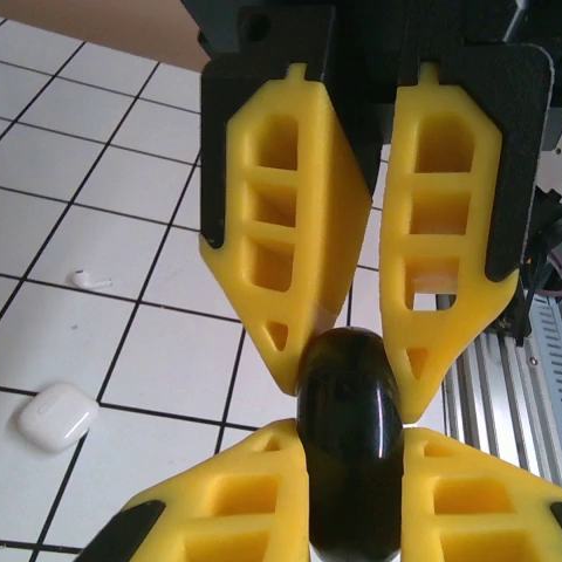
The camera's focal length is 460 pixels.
To slide the small white case located at x=62, y=412 toward the centre of the photo, which side of it should I push, right or left? Answer: Left.
If the white earbud located at x=81, y=278 were knocked straight sideways toward the closer of the photo's left and right edges, which edge would it head for, left or right? Answer: Left.
If the image were mistakenly rotated 180 degrees, which side of centre would the white earbud located at x=81, y=278 land on, right or left? Answer: Right.
